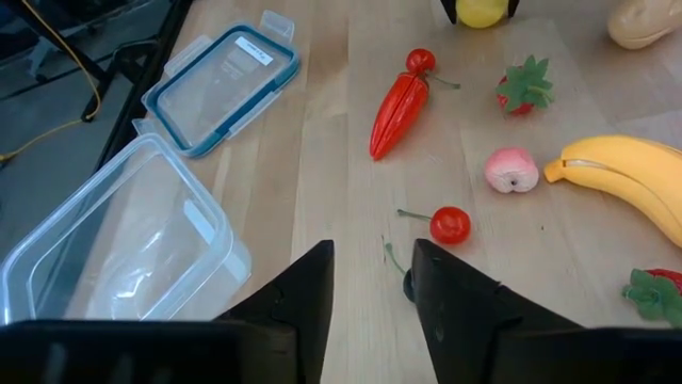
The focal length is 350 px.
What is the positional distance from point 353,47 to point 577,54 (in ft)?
0.688

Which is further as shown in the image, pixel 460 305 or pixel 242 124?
pixel 242 124

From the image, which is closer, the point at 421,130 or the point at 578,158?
the point at 578,158

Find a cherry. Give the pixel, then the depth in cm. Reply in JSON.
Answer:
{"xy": [450, 223], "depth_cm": 21.8}

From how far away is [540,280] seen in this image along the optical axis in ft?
0.657

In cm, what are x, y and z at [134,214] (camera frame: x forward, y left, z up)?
(36.0, 22.0, -2.0)

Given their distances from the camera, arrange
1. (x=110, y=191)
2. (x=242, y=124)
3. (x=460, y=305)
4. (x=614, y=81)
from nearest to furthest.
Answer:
1. (x=460, y=305)
2. (x=614, y=81)
3. (x=110, y=191)
4. (x=242, y=124)

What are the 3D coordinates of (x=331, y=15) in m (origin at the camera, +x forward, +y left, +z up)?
(0.422, 0.015, 0.222)

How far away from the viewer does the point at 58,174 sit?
2234 mm

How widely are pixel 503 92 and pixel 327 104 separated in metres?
0.164

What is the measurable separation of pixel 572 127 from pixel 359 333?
0.204 metres

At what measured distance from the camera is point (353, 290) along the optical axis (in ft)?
0.776

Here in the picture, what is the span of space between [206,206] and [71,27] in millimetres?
4255

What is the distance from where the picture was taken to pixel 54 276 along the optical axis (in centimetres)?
32.6

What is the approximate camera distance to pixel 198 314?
0.251m

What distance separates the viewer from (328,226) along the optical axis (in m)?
0.270

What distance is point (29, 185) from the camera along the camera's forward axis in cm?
229.0

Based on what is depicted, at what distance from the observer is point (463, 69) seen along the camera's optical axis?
303 mm
